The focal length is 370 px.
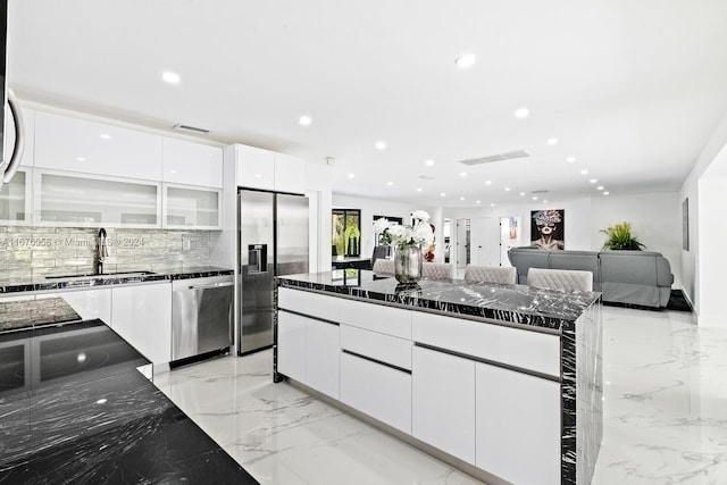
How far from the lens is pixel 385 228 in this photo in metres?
2.71

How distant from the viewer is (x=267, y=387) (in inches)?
123

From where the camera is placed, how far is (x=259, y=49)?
2.38 meters

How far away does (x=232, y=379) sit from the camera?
3.29 metres

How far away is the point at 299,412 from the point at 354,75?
253 centimetres

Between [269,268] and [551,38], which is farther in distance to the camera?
[269,268]

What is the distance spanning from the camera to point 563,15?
201cm

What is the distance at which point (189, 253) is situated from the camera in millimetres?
4230

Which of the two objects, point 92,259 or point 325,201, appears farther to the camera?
point 325,201

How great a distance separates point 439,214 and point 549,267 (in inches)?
272

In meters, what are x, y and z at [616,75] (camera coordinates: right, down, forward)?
(1.90, -1.25, 2.75)

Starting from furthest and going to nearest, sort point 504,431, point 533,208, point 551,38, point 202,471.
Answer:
point 533,208 > point 551,38 > point 504,431 > point 202,471

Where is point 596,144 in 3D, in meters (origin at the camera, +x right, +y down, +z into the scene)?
(3.04, -1.27, 4.77)

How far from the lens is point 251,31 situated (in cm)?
218

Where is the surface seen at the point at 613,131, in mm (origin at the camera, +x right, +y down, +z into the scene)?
(2853, -1268, 4176)

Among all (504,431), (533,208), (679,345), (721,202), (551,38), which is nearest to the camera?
(504,431)

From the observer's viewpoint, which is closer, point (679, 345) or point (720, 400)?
point (720, 400)

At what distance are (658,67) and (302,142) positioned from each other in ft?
11.4

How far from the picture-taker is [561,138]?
14.6 ft

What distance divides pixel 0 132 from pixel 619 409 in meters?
3.59

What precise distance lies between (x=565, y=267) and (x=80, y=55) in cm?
727

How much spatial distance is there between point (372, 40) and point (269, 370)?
294 centimetres

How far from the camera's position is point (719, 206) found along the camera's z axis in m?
5.16
